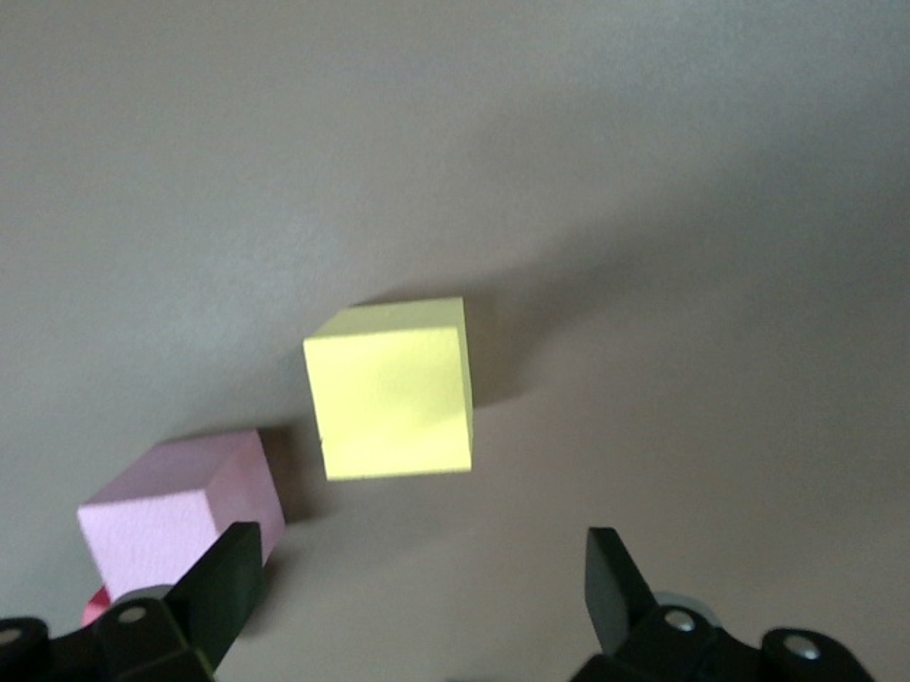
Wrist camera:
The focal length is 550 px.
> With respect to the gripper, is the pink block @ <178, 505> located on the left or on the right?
Going by the photo, left.
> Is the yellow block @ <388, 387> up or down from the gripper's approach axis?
It's up in the gripper's frame.
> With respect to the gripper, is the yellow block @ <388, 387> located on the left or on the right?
Going by the photo, left.
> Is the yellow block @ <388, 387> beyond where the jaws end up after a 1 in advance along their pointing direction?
yes
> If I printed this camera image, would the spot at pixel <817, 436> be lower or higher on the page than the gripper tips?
The spot at pixel <817, 436> is higher in the camera image.
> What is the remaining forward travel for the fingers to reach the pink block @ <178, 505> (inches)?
2.8 in or so.
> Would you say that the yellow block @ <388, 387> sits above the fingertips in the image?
Yes.
